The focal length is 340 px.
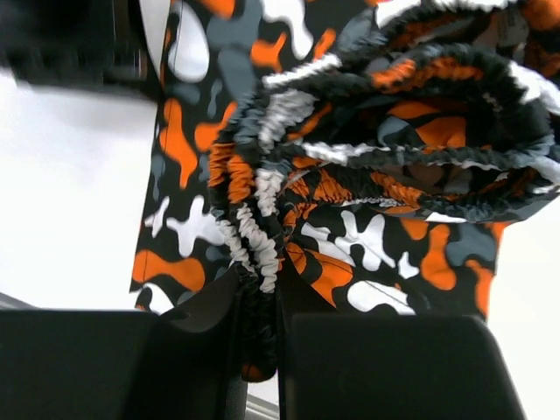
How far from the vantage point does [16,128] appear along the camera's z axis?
0.870ft

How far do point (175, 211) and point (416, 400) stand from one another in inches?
10.02

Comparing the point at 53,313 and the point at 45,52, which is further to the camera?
the point at 45,52

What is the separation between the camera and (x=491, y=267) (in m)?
0.248

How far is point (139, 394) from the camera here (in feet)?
0.108

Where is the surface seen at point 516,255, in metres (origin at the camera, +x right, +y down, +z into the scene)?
(0.192, 0.033, 0.275)

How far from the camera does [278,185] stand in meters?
0.098

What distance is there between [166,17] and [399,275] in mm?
249

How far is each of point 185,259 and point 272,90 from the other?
19.3 centimetres

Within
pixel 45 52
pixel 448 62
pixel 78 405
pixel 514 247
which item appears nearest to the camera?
pixel 78 405

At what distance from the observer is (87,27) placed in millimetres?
154

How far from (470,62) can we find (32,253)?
1.101 feet

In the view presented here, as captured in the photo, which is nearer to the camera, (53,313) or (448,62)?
(53,313)

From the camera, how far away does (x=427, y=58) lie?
84 mm

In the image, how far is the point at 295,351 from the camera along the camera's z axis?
31 millimetres

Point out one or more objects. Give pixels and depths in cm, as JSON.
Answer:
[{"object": "bunched waistband", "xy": [255, 237], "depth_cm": 10.1}]

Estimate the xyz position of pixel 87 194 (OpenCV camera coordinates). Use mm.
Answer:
(-156, -17, 275)

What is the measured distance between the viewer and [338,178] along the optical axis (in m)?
0.121
